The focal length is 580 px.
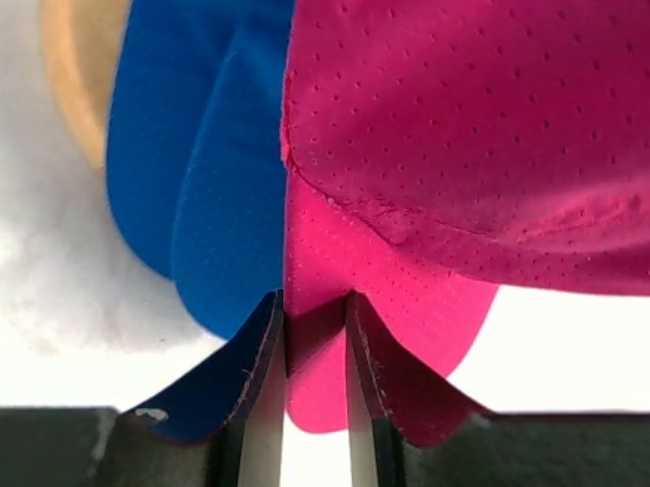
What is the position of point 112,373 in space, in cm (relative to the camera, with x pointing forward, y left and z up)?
(21.4, 7.9, -4.8)

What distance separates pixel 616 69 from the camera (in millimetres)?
99

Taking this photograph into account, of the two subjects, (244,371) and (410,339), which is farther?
(410,339)

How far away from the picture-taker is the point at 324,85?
10.8 centimetres

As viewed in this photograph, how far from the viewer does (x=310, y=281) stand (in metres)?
0.140

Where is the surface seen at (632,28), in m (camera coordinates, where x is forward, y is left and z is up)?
(0.096, -0.051, 0.036)

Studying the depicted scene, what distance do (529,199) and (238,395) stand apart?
0.069 meters

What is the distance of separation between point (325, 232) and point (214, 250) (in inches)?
2.27

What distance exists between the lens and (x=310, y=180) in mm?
123

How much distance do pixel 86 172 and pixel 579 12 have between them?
0.563 feet

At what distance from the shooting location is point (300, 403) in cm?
15.1

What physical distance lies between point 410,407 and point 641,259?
0.084m

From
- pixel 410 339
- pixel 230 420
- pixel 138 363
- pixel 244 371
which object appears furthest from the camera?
pixel 138 363

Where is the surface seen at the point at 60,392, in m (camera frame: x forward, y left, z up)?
(0.201, 0.092, -0.052)

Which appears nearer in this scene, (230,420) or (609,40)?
(230,420)

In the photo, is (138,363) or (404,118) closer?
(404,118)

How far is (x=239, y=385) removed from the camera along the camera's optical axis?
87mm

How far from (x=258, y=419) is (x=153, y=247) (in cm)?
15.1

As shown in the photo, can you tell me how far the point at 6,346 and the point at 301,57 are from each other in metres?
0.147

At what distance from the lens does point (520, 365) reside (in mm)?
435

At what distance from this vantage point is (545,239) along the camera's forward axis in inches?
4.98

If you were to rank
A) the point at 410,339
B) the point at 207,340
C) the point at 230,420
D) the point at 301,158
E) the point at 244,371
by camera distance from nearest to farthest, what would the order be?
the point at 230,420, the point at 244,371, the point at 301,158, the point at 410,339, the point at 207,340

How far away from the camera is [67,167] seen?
0.204 meters
